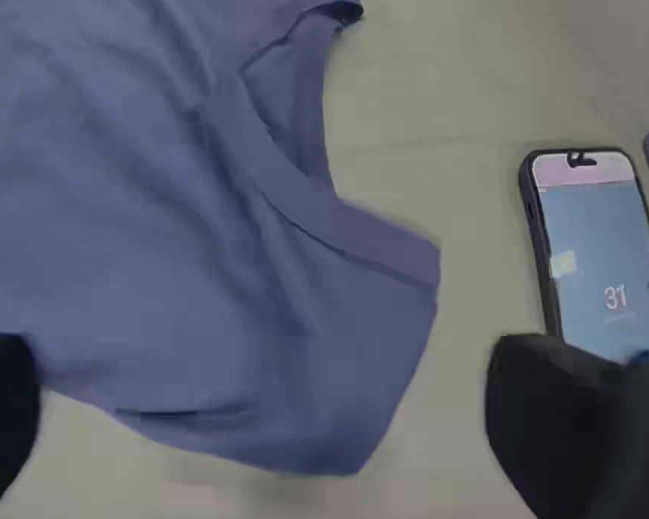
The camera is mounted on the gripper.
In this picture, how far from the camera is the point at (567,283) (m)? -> ~0.19m
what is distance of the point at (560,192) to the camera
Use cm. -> ~21cm
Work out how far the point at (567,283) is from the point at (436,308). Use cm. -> ~7cm
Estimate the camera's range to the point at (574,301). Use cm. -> ~19cm
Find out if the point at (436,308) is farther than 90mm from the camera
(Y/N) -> Y
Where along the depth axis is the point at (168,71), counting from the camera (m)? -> ~0.22m
